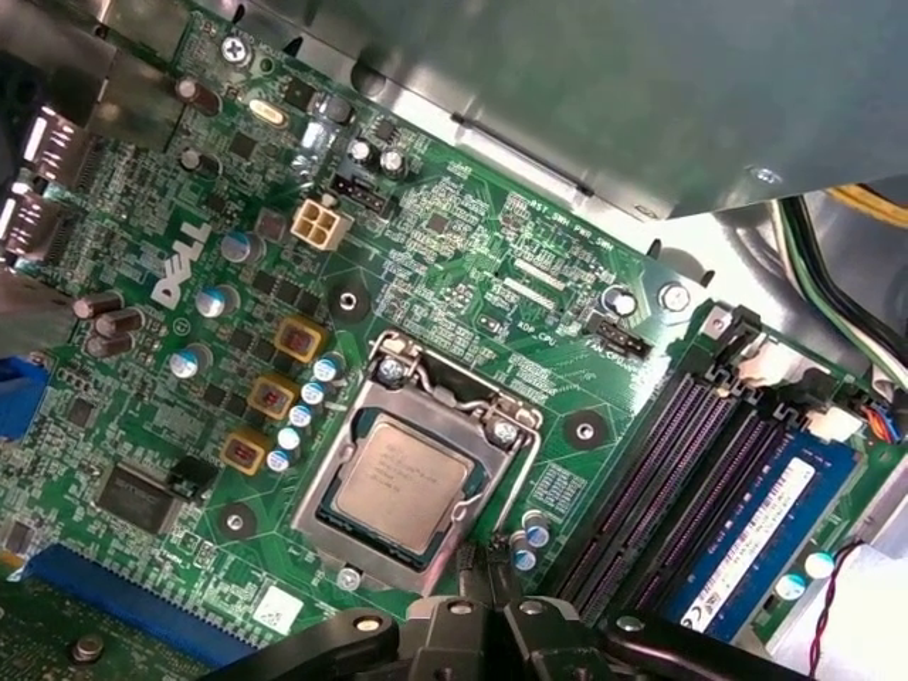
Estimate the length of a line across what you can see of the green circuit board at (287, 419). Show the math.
Real size ≈ 15.8 cm
Edge pixels: (183, 606), (441, 144)
Size in the image = √((441 - 183)² + (606 - 144)²) = 529 px
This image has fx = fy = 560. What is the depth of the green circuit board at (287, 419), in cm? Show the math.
Distance from the camera = focal length · real size / size in the image = 560 · 15.8 / 529 = 16.7 cm
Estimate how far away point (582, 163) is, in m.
0.133
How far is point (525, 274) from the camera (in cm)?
15.2
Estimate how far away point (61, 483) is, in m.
0.167
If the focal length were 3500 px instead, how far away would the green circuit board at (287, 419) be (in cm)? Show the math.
Distance from the camera = focal length · real size / size in the image = 3500 · 15.8 / 529 = 104.5 cm
